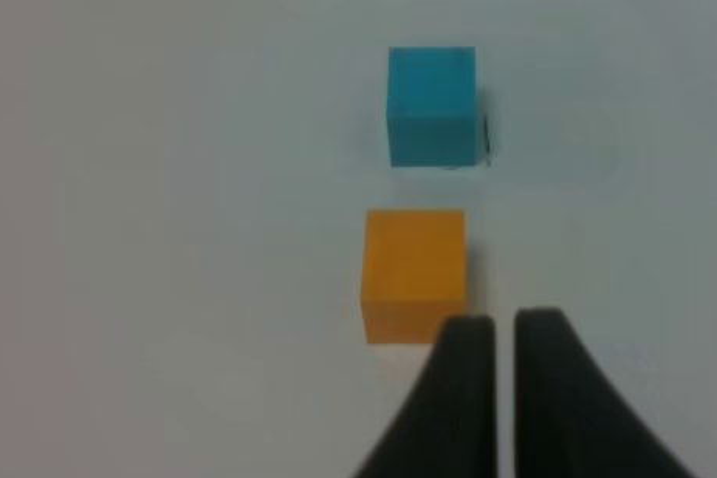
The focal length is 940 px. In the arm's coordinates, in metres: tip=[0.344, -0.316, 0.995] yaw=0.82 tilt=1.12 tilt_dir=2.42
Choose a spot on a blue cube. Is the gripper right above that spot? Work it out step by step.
Blue cube: at (432, 124)
Going straight down, the gripper lands: below the picture
Error right in the picture ~ -0.018 m
Error up in the picture ~ 0.220 m
Picture right, in the arm's axes = (cos(yaw), sin(yaw)) = (cos(0.82), sin(0.82)) = (0.682, 0.731)
Picture up, in the arm's axes = (-sin(yaw), cos(yaw)) = (-0.731, 0.682)
Move = error right * picture right + error up * picture up = -0.018 * (0.682, 0.731) + 0.220 * (-0.731, 0.682) = (-0.173, 0.137) m
Target = tip + move = (0.344, -0.316) + (-0.173, 0.137) = (0.171, -0.179) m
Distance to move = sqrt((-0.173)**2 + 0.137**2) = 0.221 m
Lined up (within 0.02 m)? 0.221 >= 0.02, so no
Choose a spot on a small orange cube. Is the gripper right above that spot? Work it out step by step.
Small orange cube: at (415, 248)
Going straight down, the gripper lands: below the picture
Error right in the picture ~ -0.024 m
Error up in the picture ~ 0.152 m
Picture right, in the arm's axes = (cos(yaw), sin(yaw)) = (cos(0.82), sin(0.82)) = (0.682, 0.731)
Picture up, in the arm's axes = (-sin(yaw), cos(yaw)) = (-0.731, 0.682)
Move = error right * picture right + error up * picture up = -0.024 * (0.682, 0.731) + 0.152 * (-0.731, 0.682) = (-0.127, 0.086) m
Target = tip + move = (0.344, -0.316) + (-0.127, 0.086) = (0.217, -0.230) m
Distance to move = sqrt((-0.127)**2 + 0.086**2) = 0.153 m
Lined up (within 0.02 m)? 0.153 >= 0.02, so no
